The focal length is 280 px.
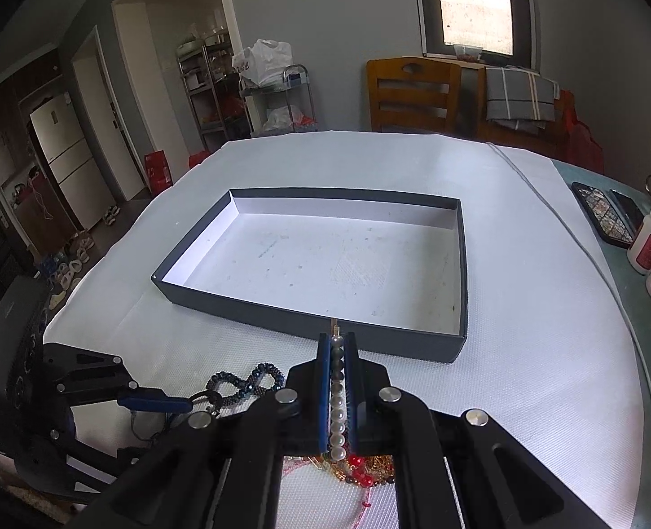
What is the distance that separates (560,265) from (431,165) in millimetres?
263

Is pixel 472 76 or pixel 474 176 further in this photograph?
pixel 472 76

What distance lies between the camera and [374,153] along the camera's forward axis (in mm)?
469

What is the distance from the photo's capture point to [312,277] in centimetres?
26.8

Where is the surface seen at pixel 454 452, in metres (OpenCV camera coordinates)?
(0.037, 0.054, 0.060)

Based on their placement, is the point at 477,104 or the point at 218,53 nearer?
the point at 477,104

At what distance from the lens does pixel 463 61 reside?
2.630 ft

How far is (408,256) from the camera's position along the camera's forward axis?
268mm

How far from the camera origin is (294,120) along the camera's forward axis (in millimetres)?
1124

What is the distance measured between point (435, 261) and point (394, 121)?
1051 mm

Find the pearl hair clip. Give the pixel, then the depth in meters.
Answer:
(336, 412), 0.086 meters

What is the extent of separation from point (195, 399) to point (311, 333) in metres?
0.115

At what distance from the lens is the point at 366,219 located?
31.9 centimetres

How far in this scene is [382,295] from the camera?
239mm

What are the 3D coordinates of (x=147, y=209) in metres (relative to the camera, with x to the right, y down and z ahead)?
(-0.374, -0.119, 0.484)

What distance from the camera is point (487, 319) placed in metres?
0.204

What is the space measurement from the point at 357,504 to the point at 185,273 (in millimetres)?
289

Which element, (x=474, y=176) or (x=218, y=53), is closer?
(x=474, y=176)
